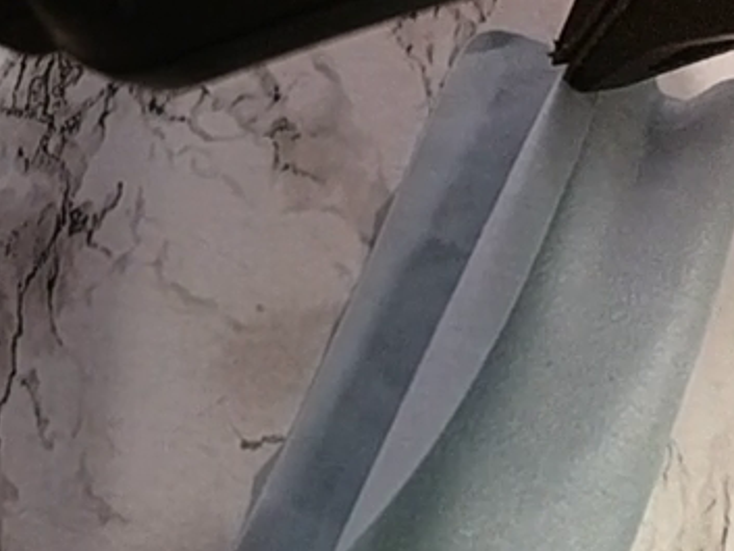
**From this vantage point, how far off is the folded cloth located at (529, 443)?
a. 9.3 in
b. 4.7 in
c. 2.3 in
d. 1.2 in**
b.

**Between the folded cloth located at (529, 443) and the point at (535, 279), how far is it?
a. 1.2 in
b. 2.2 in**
a.

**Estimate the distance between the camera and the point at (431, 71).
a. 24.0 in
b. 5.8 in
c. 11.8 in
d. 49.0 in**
b.

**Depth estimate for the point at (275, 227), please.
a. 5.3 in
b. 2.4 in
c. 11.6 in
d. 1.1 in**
a.

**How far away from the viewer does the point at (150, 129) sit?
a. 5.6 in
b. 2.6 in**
a.

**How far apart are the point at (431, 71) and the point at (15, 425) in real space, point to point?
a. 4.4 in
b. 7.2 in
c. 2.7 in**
a.

